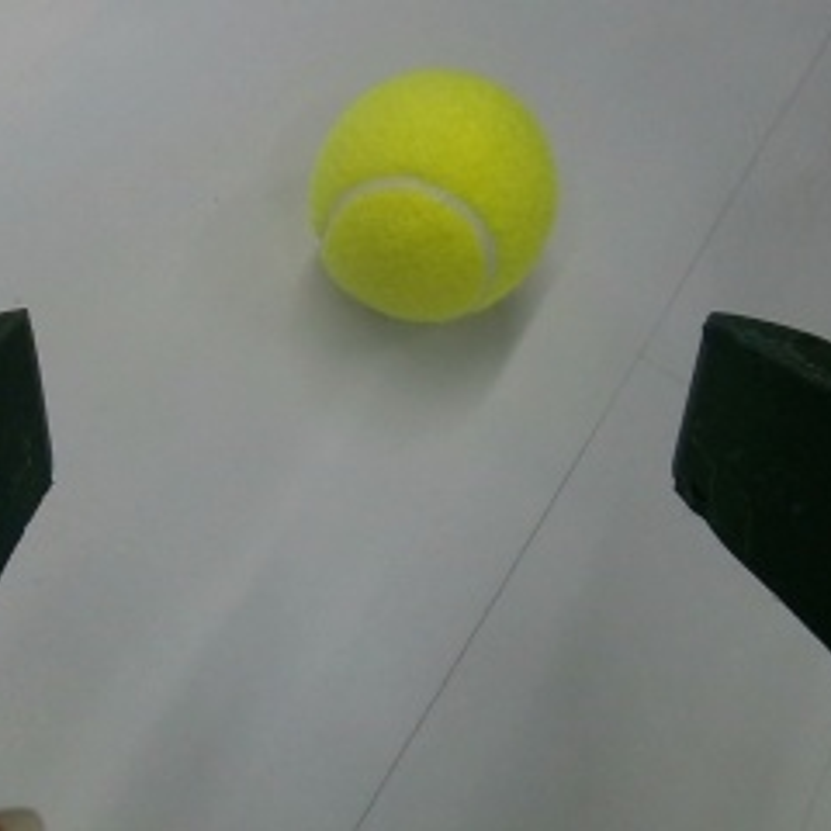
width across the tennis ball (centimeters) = 6.2
